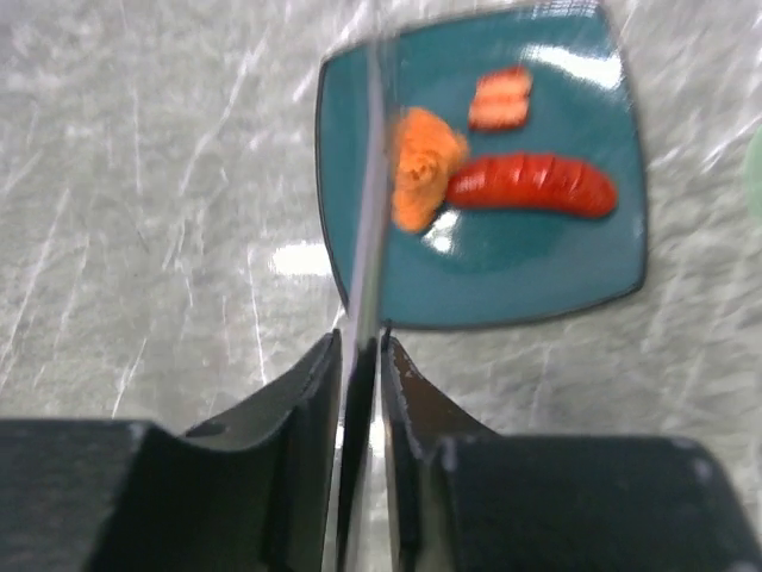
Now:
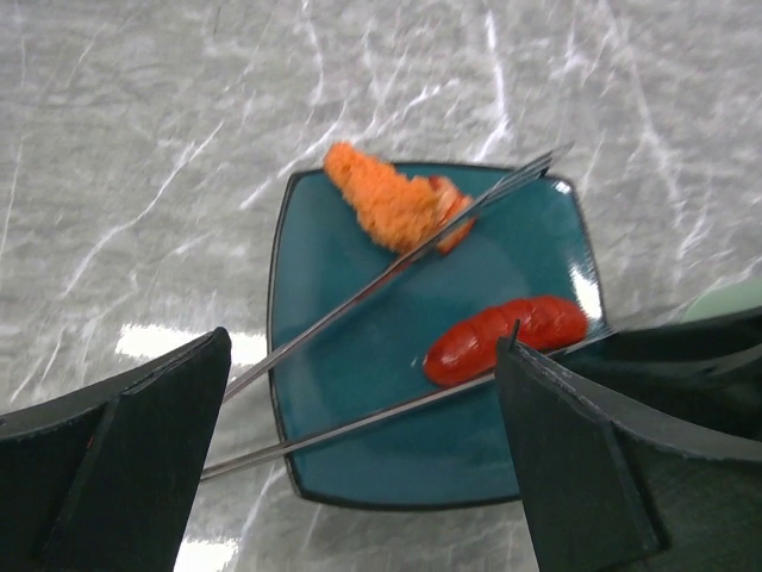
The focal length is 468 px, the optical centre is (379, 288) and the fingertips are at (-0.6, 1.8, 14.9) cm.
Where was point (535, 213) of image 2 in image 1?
[565, 43]
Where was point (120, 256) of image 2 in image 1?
[211, 158]
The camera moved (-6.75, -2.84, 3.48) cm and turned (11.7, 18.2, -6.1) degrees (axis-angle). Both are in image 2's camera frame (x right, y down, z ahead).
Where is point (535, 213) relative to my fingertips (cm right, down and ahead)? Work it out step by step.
In image 1: (565, 43)
Lens distortion: small
With the camera's turn undone = (565, 43) rotated by (-11.7, -18.2, 6.1) degrees = (416, 178)
Parallax in x = 416 − 535 = -119 px
Pixels from centre = 416 − 379 = 37 px
Depth = (focal length × move right − pixels from centre × move ahead) ÷ parallax = (468 × (-6.75) − 37 × 3.48) ÷ (-119) = (-3159 − 128.76) ÷ (-119) = -3287.76 ÷ (-119) = 27.6 cm
Right of the camera = (x − centre x) × depth ÷ focal length = (535 − 379) × 27.6 ÷ 468 = 9.2 cm
Down from the camera = (y − centre y) × depth ÷ focal length = (213 − 288) × 27.6 ÷ 468 = -4.4 cm
Offset = (right, down, depth) − fingertips = (9.2, -4.4, 27.6) − (-0.6, 1.8, 14.9) = (9.8, -6.2, 12.7) cm
Between the fingers? no
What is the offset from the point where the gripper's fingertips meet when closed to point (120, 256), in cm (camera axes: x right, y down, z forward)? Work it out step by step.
In image 1: (211, 158)
Lens distortion: small
With the camera's turn undone = (211, 158) rotated by (-11.7, -18.2, 6.1) degrees = (40, 215)
Parallax in x = 40 − 120 = -80 px
Pixels from centre = 40 − 379 = -339 px
Depth = (focal length × move right − pixels from centre × move ahead) ÷ parallax = (468 × (-6.75) − (-339) × 3.48) ÷ (-80) = (-3159 − (-1179.72)) ÷ (-80) = -1979.28 ÷ (-80) = 24.7 cm
Right of the camera ≈ -13.8 cm
Down from the camera ≈ -1.7 cm
Offset = (right, down, depth) − fingertips = (-13.8, -1.7, 24.7) − (-0.6, 1.8, 14.9) = (-13.2, -3.5, 9.8) cm
Between the fingers? no
